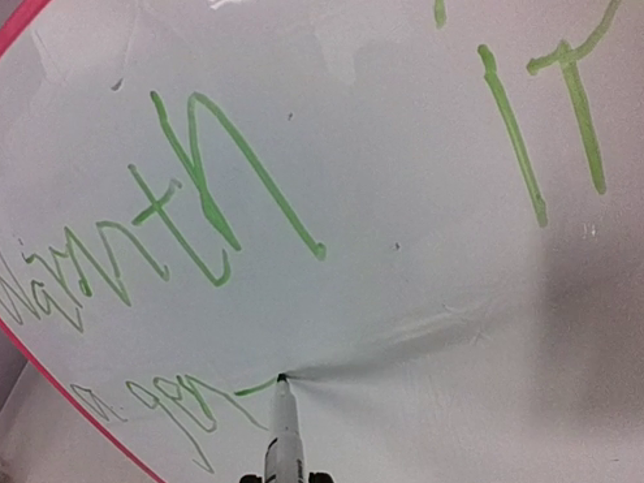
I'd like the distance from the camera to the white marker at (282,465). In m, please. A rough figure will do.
0.10 meters.
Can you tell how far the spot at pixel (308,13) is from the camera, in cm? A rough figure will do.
9 centimeters.
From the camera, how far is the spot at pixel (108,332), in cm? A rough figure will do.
17 centimeters.
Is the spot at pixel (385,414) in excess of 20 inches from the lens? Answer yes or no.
No.
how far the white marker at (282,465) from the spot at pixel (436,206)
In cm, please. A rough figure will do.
7 centimeters.
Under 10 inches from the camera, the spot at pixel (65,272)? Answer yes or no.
Yes.
